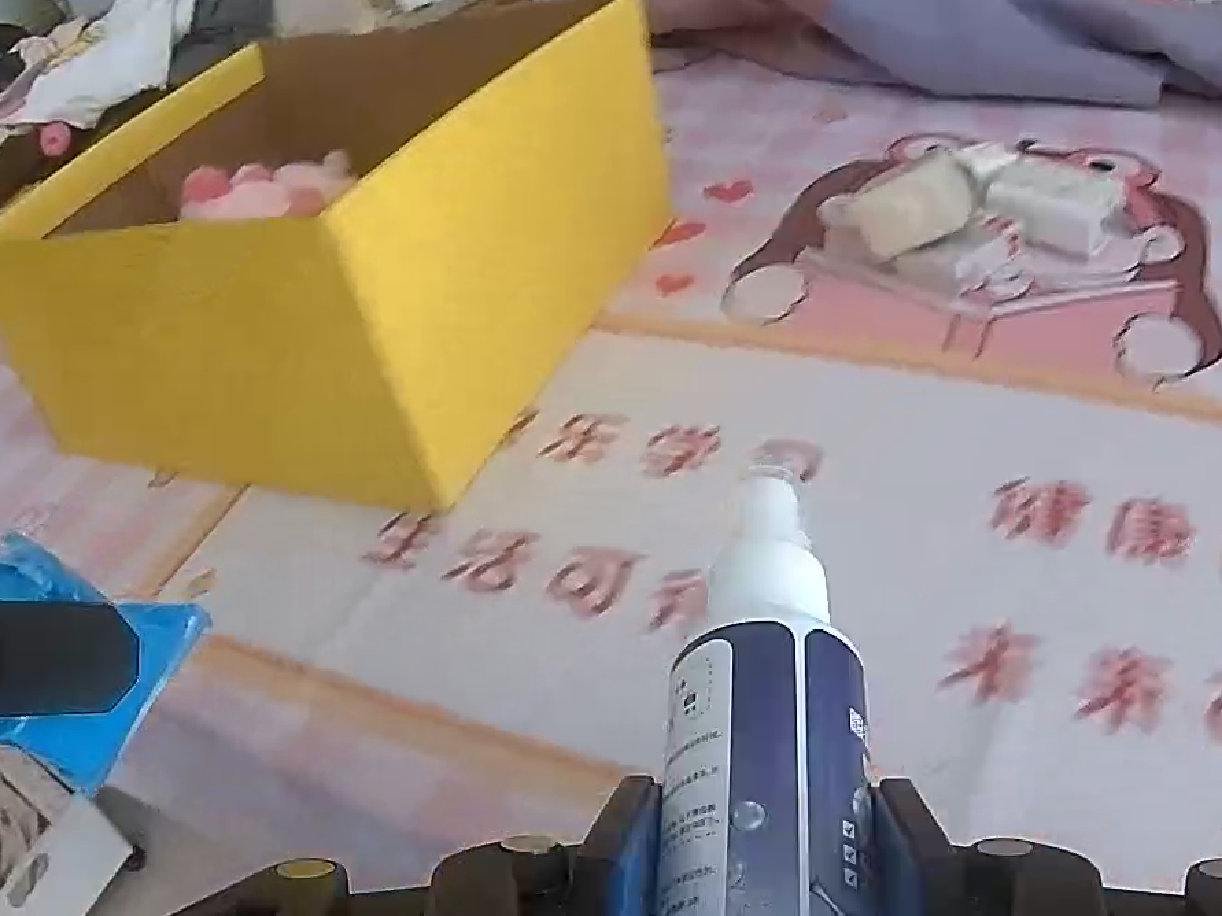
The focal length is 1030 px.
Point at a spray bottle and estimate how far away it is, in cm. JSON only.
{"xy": [764, 798], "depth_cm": 12.5}
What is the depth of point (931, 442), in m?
0.344
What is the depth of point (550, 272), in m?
0.380
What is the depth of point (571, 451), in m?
0.360
